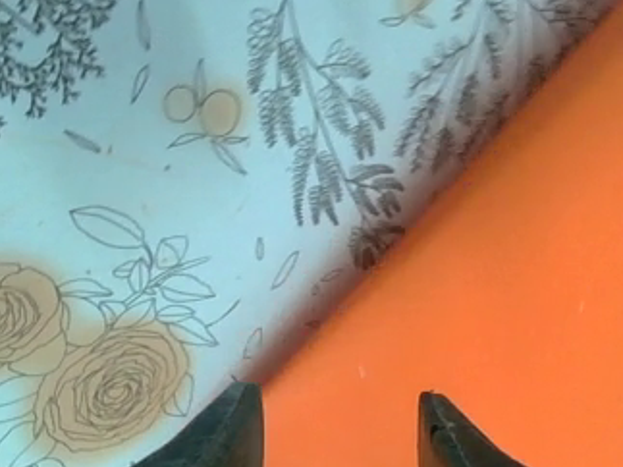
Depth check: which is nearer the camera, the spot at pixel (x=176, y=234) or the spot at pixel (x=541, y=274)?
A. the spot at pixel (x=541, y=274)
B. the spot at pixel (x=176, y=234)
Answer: B
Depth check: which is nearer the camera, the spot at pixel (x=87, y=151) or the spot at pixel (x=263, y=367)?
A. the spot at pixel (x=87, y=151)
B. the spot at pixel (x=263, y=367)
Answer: A
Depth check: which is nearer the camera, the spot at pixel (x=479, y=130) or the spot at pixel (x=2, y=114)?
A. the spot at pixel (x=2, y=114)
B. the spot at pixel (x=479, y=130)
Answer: A
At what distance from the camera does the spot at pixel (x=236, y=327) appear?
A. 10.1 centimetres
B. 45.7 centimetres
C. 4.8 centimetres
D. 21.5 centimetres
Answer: D
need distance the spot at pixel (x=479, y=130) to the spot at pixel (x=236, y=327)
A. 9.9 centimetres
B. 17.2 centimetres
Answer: A
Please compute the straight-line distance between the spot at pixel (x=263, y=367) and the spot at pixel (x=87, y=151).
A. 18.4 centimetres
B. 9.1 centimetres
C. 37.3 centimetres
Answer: B
